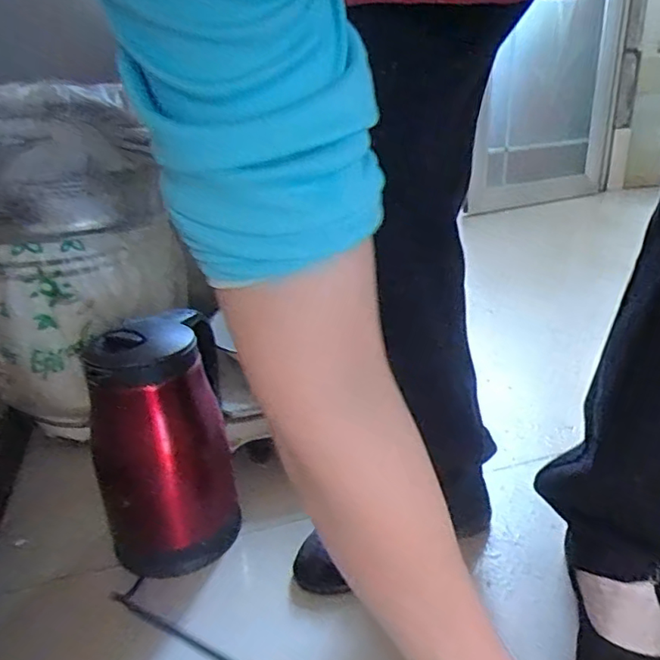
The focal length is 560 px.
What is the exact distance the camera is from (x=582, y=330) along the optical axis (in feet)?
8.486

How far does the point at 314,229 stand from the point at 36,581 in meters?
0.593

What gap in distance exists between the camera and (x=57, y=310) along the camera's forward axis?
70.8cm

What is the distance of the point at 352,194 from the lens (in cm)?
22.8

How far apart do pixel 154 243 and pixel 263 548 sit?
44.9 cm

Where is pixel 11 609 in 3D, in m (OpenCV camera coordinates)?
(-0.328, 0.288, 0.573)

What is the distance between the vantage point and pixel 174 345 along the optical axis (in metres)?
0.573

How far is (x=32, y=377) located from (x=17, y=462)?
21.0 centimetres

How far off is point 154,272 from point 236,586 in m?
0.450

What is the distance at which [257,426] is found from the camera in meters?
0.748

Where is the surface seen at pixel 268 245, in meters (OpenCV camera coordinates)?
(-0.024, -0.033, 0.215)

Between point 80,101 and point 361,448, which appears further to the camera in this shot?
point 80,101

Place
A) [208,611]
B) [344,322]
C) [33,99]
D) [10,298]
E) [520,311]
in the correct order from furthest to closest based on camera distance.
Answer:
[520,311]
[10,298]
[208,611]
[33,99]
[344,322]

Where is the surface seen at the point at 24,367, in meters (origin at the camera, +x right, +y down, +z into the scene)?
(-0.379, 0.046, 0.689)

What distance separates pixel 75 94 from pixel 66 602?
21.02 inches

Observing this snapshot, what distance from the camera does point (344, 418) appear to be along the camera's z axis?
0.903ft

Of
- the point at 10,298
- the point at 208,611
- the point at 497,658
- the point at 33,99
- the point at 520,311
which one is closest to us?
the point at 497,658

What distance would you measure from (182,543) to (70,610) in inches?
5.17

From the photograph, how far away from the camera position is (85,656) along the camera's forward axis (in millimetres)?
547

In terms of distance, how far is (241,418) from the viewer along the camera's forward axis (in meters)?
0.742

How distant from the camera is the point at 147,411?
556 mm

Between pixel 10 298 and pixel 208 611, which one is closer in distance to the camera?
pixel 208 611

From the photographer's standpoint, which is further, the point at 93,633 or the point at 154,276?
the point at 154,276
